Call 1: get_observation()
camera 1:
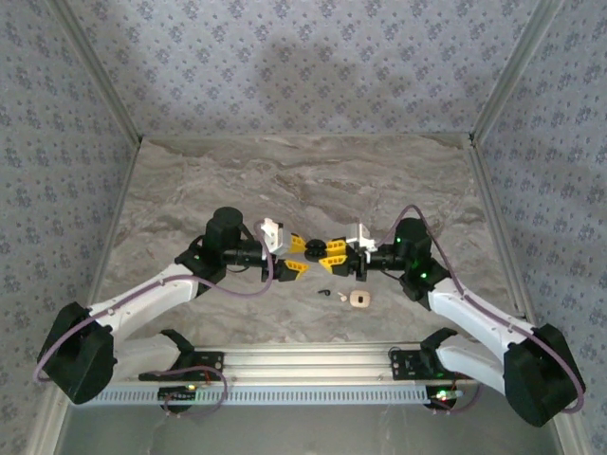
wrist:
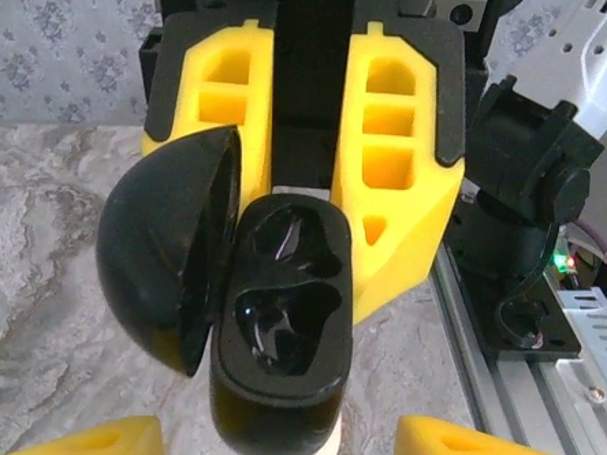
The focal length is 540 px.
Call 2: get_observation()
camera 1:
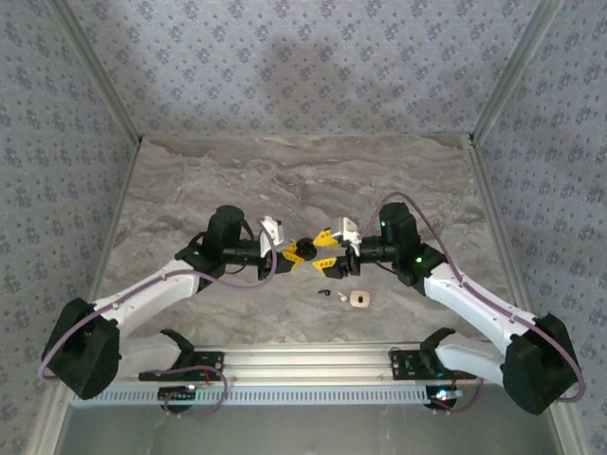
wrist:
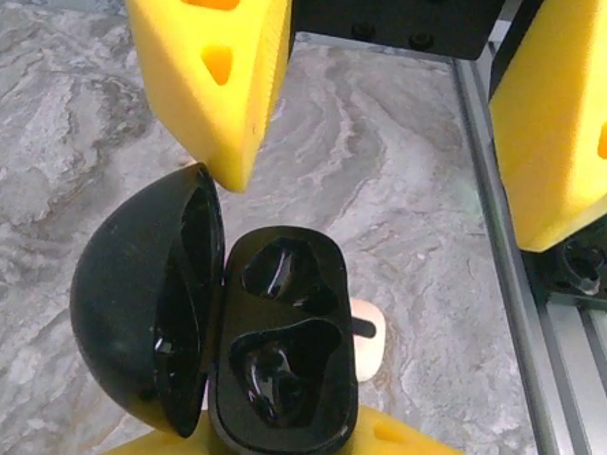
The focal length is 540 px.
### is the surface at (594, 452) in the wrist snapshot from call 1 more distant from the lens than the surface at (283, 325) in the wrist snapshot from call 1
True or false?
True

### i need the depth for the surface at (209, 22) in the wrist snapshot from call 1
Depth: 0.119 meters.

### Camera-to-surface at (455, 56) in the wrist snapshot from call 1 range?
Estimated at 0.116 meters.

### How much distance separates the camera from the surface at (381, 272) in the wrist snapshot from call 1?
0.092 meters, roughly.

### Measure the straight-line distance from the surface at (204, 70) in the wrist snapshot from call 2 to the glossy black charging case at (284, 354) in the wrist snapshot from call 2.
~0.047 meters

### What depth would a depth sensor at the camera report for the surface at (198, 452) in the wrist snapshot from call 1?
Looks like 0.315 meters.

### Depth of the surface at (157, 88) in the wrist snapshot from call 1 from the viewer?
Estimated at 0.110 meters.

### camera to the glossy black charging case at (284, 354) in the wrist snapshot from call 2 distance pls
That's 0.079 meters.

